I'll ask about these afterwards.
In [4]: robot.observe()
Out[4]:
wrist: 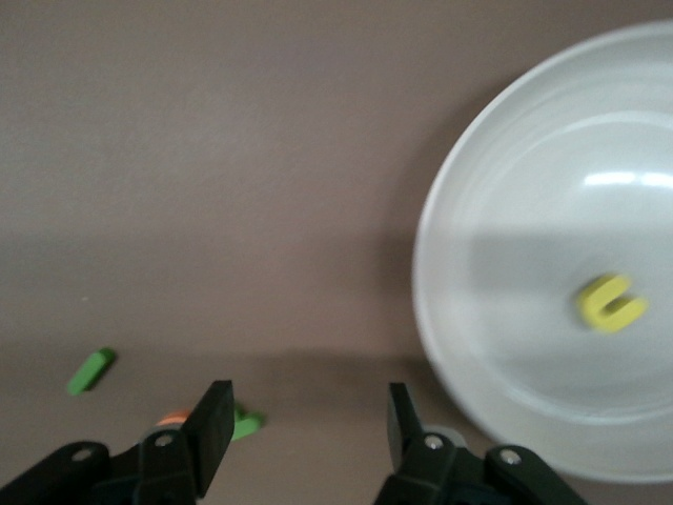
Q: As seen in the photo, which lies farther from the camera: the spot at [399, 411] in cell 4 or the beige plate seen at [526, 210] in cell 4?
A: beige plate seen at [526, 210] in cell 4
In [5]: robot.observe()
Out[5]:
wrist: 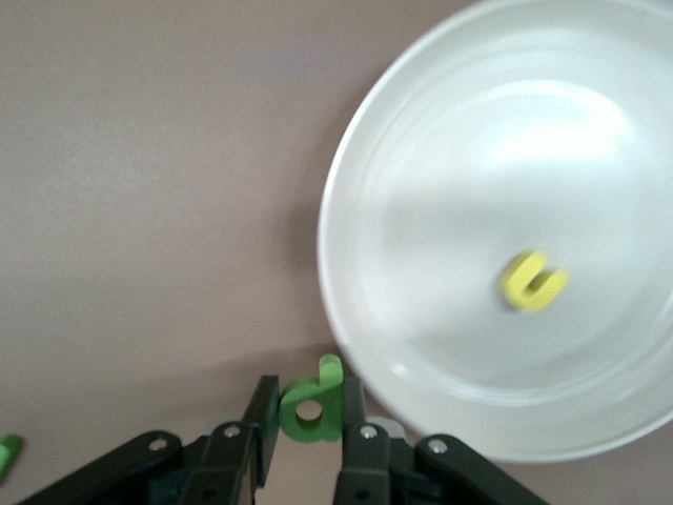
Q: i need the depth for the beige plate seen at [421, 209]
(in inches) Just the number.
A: 7.3
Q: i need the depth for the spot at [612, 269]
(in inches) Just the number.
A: 7.6
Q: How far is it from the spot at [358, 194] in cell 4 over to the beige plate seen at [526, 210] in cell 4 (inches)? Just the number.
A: 3.2
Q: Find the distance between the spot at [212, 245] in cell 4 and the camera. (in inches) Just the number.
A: 8.5
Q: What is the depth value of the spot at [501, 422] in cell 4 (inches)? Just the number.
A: 7.7
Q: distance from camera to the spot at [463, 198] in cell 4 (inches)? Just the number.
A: 7.4
